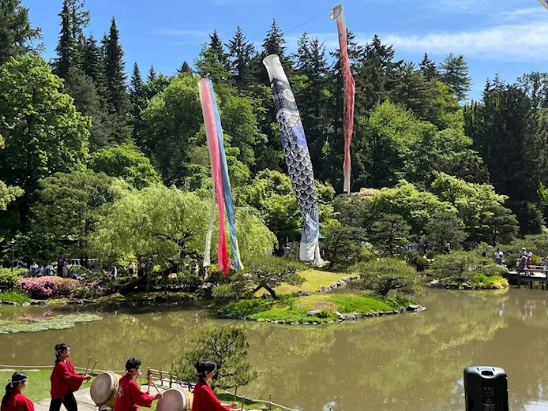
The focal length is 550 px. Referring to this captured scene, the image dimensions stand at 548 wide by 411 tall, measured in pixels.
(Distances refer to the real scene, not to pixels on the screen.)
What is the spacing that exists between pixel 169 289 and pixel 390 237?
14.2m

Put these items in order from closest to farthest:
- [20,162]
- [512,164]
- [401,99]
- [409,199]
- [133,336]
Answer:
[133,336] < [20,162] < [409,199] < [512,164] < [401,99]

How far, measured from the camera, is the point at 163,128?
153 feet

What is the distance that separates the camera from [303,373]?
12696 millimetres

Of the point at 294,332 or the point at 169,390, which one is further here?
the point at 294,332

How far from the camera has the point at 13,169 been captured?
29695mm

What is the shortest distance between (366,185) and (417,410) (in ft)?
126

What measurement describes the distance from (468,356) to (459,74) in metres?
65.4

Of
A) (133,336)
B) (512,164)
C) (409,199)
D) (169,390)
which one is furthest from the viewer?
(512,164)

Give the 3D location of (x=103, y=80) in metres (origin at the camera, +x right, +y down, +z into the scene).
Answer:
(-16.49, -12.11, 52.78)

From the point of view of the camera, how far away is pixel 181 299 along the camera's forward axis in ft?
74.1

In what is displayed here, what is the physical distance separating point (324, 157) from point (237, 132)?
338 inches

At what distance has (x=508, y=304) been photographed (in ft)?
76.4

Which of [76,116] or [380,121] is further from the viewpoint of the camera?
[380,121]

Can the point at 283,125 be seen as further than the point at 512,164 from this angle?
No

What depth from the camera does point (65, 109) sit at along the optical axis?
3178cm

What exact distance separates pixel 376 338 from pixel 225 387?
330 inches

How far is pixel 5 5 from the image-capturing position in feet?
156

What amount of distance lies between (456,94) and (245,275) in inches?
2397

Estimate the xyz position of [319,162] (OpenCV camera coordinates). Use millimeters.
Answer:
(4027, -3815, 50657)

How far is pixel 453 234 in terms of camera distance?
32.5m

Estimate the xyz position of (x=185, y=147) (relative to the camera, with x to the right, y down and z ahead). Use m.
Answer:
(-7.12, -4.70, 44.41)

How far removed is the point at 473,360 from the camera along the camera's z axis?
1408cm
